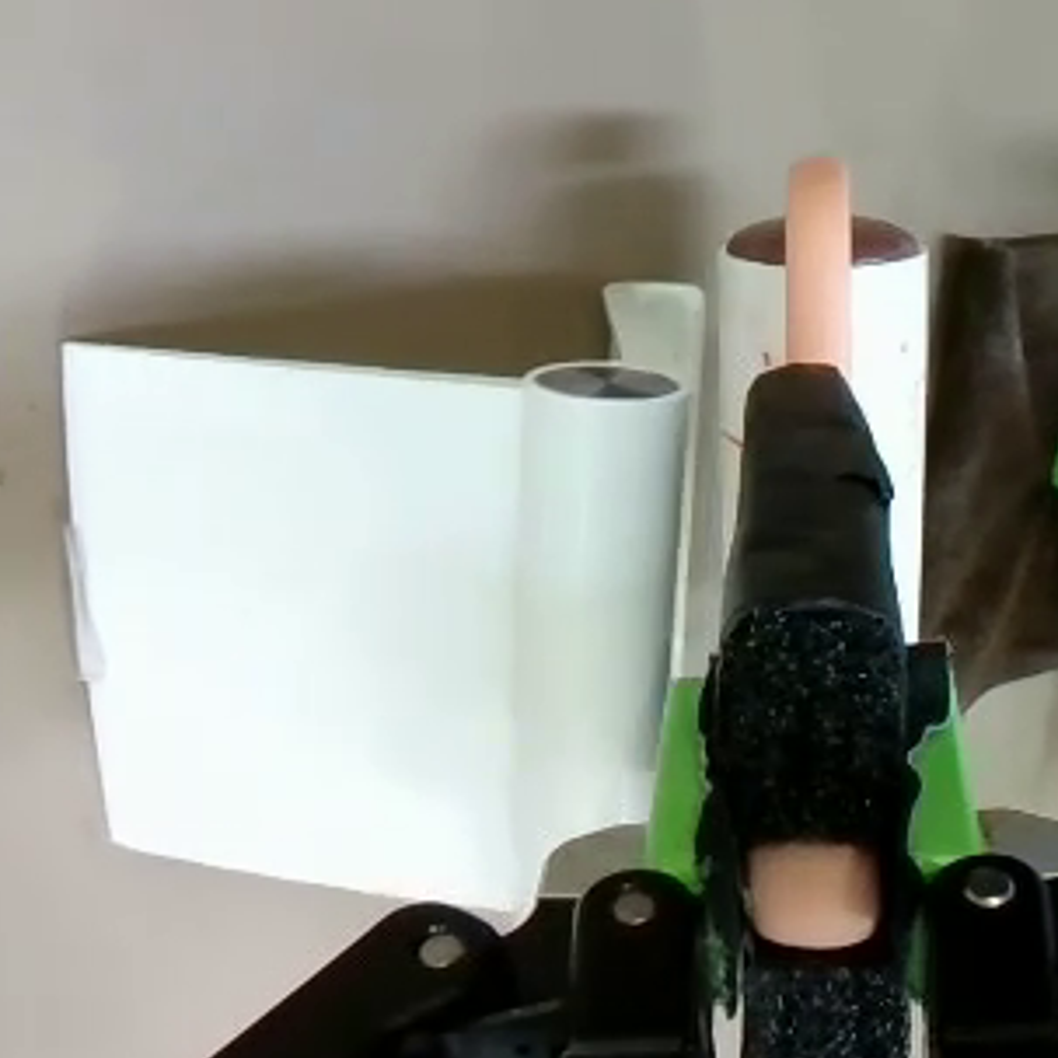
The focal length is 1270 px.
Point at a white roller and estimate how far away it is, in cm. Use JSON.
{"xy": [602, 427], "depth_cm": 18.5}
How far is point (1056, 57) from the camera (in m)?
0.41
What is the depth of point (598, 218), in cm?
28.7
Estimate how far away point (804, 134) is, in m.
0.33
